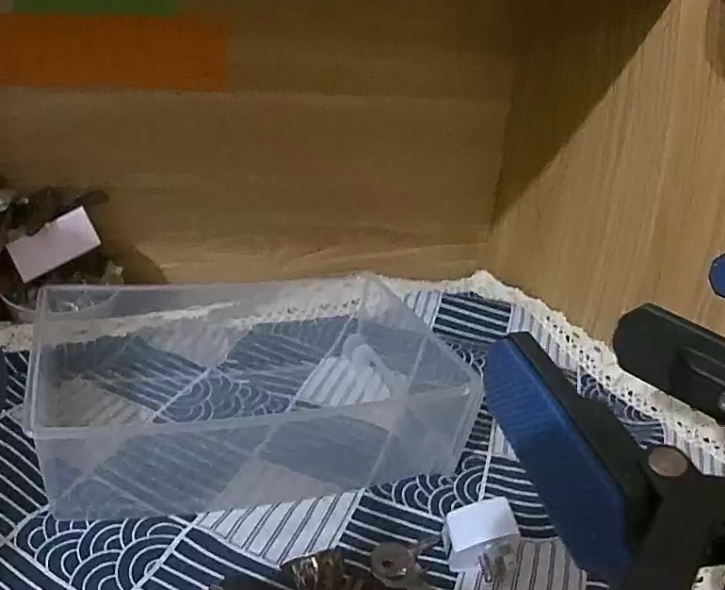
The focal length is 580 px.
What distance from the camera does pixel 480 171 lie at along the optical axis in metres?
0.63

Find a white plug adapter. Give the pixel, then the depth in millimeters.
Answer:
[476, 529], 295 millimeters

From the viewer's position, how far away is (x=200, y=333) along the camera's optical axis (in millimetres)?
473

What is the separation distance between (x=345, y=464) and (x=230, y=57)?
350 millimetres

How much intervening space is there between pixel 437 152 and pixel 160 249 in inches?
11.85

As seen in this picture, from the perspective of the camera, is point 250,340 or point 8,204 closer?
point 8,204

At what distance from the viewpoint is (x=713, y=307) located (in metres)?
0.41

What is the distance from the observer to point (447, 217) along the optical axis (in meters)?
0.64

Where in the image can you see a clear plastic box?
(246,393)

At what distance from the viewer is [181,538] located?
28.6 centimetres

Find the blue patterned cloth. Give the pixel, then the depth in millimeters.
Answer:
[97, 562], 258 millimeters

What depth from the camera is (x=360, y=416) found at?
1.024ft

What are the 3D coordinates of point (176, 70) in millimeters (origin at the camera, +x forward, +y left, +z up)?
(448, 157, 191)

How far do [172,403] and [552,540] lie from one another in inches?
10.67

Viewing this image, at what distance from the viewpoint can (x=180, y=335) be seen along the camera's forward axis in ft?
1.52

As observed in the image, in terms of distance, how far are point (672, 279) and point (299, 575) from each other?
14.43 inches

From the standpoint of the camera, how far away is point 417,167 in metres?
0.59

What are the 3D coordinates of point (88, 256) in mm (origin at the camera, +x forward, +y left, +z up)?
(438, 225, 26)

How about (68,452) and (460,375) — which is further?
(460,375)
